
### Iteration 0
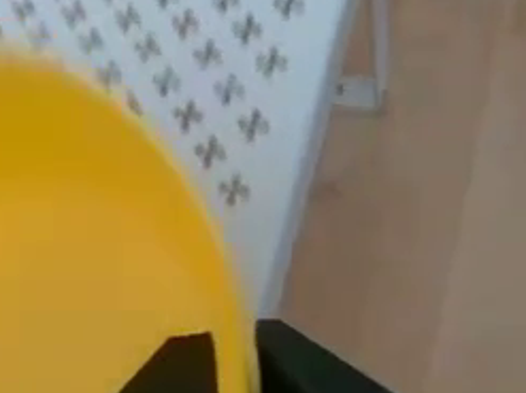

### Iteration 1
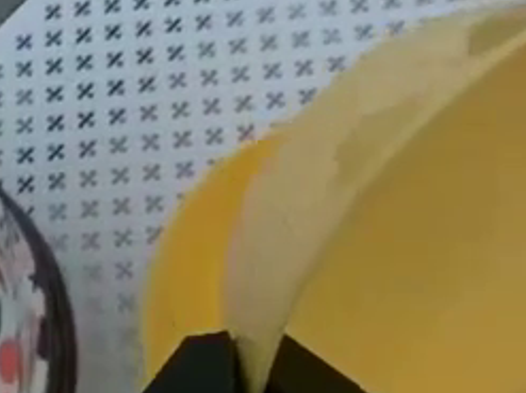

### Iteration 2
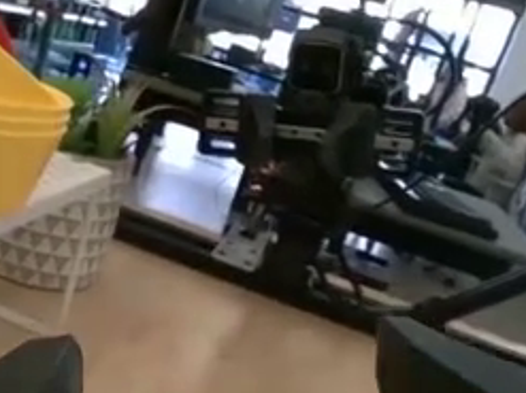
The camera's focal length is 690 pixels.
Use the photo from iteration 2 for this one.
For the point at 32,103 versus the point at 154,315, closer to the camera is the point at 32,103.
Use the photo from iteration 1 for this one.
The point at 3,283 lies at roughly 173 mm from the camera.
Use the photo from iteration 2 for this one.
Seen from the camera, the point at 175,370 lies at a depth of 526 mm.
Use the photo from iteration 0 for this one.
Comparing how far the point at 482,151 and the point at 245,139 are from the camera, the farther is the point at 482,151.
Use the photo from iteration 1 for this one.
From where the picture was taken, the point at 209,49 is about 255 mm away.
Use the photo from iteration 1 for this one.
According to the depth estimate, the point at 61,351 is 151 mm from the camera.
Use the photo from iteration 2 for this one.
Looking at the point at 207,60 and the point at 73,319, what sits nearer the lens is the point at 73,319.
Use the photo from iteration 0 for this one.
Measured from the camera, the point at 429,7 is 315 mm away.
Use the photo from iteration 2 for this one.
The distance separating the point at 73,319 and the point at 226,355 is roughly 133 mm.
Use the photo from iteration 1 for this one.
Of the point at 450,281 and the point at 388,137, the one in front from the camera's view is the point at 388,137.
